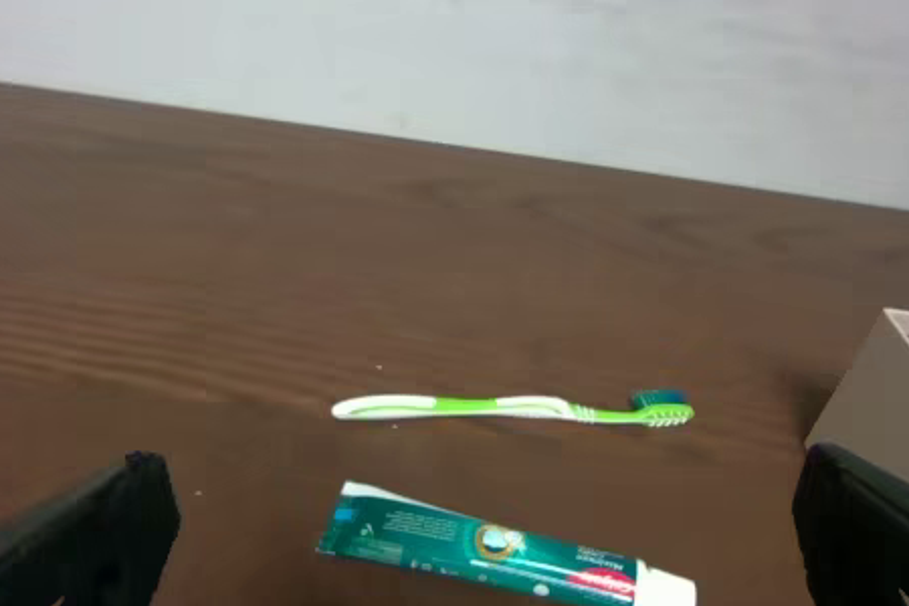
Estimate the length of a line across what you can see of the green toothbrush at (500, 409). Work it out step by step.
Actual size ≈ 19.0 cm
Edges: (332, 409), (693, 409)
Size in the image = 693 - 332 = 361 px
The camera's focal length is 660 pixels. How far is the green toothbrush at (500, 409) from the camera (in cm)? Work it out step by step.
Depth = focal length × actual size / size in the image = 660 × 19.0 / 361 = 34.7 cm
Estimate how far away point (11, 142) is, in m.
0.50
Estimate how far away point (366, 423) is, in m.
0.32
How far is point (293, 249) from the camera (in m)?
0.43
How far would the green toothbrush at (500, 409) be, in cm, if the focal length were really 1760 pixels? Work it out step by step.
Depth = focal length × actual size / size in the image = 1760 × 19.0 / 361 = 92.6 cm
